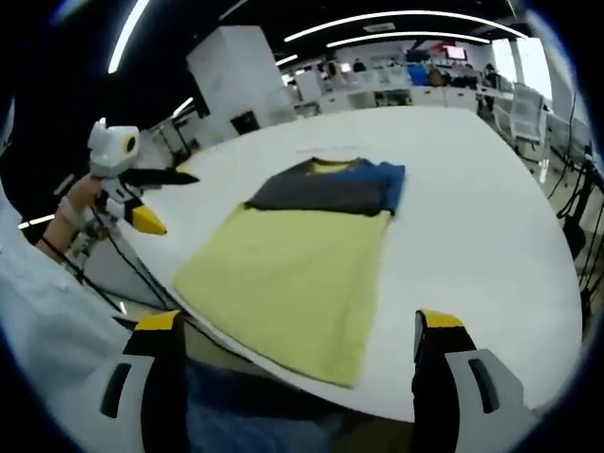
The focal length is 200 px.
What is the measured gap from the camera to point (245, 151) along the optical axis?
0.960 m

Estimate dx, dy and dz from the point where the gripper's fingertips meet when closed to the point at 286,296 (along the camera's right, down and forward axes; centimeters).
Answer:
(-2.6, 3.4, 12.0)

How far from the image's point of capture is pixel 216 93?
2.646 m

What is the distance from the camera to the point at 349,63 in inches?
175.21

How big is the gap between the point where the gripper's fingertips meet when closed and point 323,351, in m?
0.090

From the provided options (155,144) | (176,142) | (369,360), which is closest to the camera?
(369,360)

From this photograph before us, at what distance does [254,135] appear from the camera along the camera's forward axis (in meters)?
1.298

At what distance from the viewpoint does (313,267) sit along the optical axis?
0.884ft

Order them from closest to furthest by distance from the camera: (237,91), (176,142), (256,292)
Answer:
(256,292) < (237,91) < (176,142)

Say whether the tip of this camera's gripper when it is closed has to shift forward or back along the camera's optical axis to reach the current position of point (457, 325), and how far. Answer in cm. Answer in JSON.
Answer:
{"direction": "back", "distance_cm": 6.0}

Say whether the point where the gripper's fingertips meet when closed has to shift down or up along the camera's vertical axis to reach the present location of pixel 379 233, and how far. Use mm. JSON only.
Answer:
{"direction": "up", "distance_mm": 46}

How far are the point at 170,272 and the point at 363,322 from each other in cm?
40.6

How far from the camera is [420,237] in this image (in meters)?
0.242

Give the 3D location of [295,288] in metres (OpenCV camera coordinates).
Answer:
(-0.003, 0.080, 0.254)

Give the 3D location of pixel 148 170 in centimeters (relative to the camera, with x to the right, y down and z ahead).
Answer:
(-24.6, -9.4, 25.4)

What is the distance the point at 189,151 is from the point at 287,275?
259.48 inches

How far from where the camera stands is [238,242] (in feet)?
1.225

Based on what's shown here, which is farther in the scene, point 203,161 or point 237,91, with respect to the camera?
point 237,91

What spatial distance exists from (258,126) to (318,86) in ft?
3.693

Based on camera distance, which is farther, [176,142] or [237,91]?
[176,142]

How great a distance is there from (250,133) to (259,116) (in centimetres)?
161.4

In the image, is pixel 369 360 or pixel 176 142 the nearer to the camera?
pixel 369 360

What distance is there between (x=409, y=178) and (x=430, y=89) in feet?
6.906

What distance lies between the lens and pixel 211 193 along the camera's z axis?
0.649 meters

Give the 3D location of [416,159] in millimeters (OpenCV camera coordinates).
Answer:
(278, -158, 392)

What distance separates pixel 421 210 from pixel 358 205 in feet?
0.358

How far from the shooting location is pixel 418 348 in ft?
0.241
